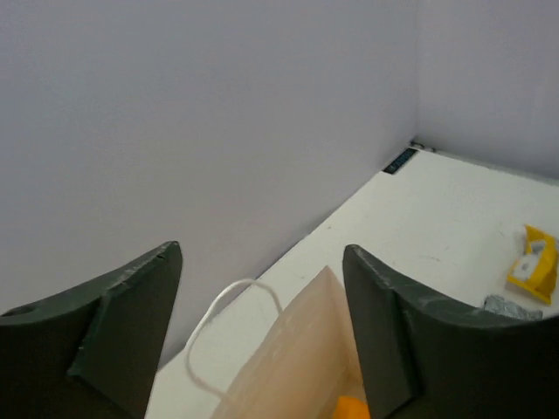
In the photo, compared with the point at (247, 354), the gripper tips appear higher.
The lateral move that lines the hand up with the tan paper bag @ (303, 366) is 3.9cm right.
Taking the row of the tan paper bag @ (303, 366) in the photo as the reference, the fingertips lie above it.
